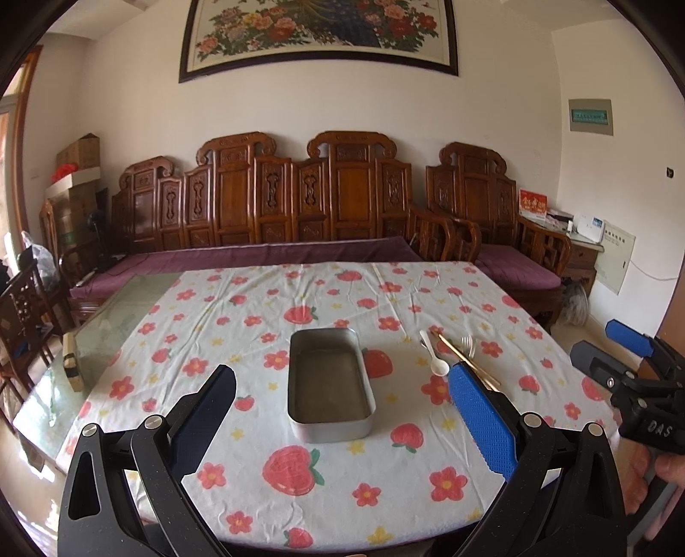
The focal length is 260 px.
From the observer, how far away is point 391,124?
133.6 cm

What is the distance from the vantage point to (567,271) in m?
1.16

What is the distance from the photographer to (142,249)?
141.7cm

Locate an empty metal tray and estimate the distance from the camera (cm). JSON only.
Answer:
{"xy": [329, 381], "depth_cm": 44.1}

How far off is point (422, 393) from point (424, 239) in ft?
3.23

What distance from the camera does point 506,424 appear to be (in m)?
0.07

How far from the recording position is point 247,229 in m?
1.45

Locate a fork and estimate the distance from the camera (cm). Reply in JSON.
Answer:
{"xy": [469, 345], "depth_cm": 50.1}

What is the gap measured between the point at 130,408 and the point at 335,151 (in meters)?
1.49

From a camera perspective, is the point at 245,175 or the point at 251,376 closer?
the point at 251,376

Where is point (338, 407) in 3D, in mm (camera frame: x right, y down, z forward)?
(-6, 184, 392)

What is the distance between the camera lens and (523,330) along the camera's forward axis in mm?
556

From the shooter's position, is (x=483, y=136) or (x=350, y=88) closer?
(x=350, y=88)

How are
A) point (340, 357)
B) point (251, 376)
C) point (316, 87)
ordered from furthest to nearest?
1. point (316, 87)
2. point (340, 357)
3. point (251, 376)

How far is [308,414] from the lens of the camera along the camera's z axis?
0.38 metres

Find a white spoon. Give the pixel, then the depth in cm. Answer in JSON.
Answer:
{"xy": [435, 358], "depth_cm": 48.8}

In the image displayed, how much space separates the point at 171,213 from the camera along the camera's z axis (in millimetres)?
1384

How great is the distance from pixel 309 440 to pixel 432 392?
22.2 centimetres

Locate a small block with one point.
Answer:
[71, 362]

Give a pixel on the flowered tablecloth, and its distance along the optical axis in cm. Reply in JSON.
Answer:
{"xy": [343, 300], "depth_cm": 68.8}

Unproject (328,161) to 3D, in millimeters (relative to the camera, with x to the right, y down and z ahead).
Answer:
(-78, -744, 1380)

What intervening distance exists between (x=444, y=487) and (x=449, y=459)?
0.05 metres
